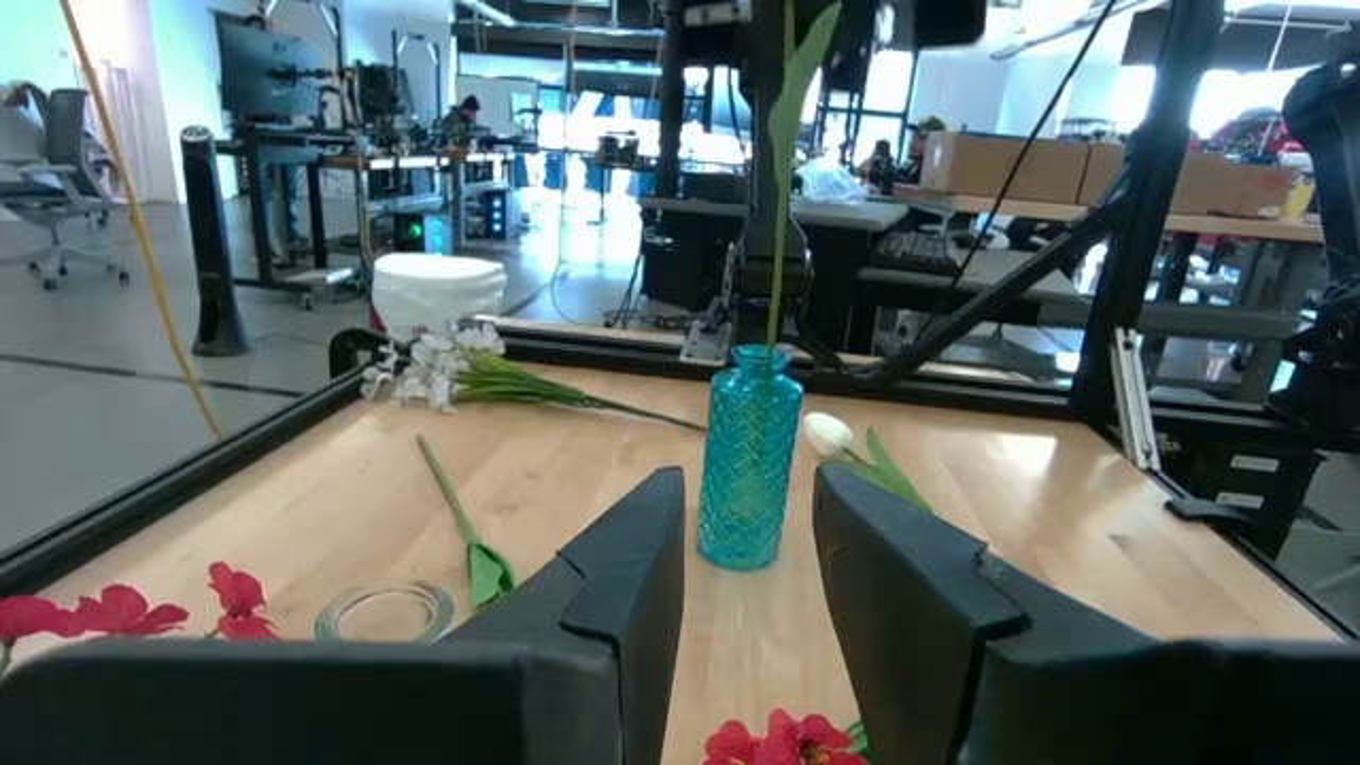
- If you measured from the camera, would the red flower at (115,615) or the blue vase be closer?
- the red flower
- Compared to 3.8 inches, is the blue vase wider?
- no
- Longest visible extent of the blue vase in inches?
- 5.3 inches
- From the camera, how far is the broad green leaf at (489,566) in inches?
- 14.9 inches
